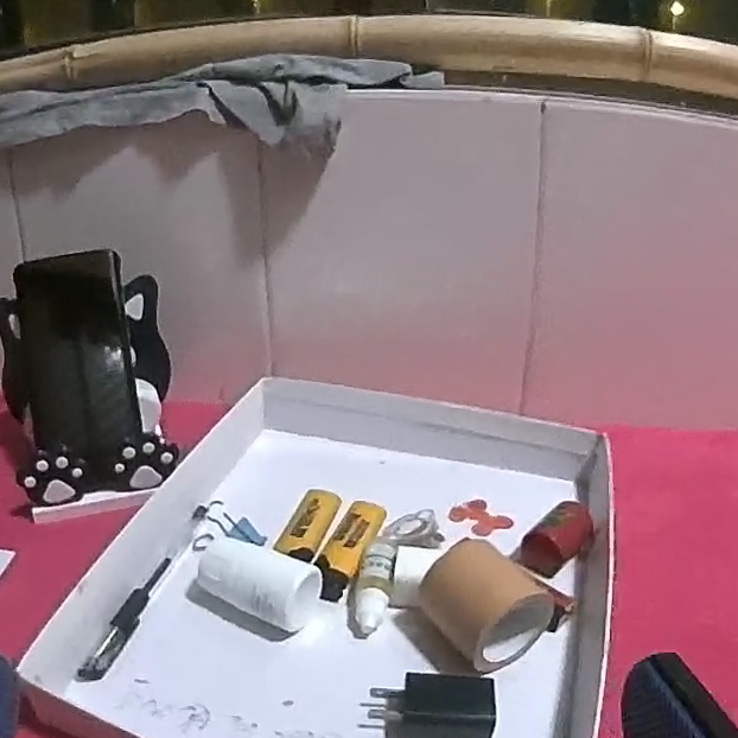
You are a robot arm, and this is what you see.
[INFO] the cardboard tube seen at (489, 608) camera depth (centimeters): 33.0
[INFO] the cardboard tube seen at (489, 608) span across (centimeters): 4.8
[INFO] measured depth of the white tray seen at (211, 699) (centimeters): 33.9
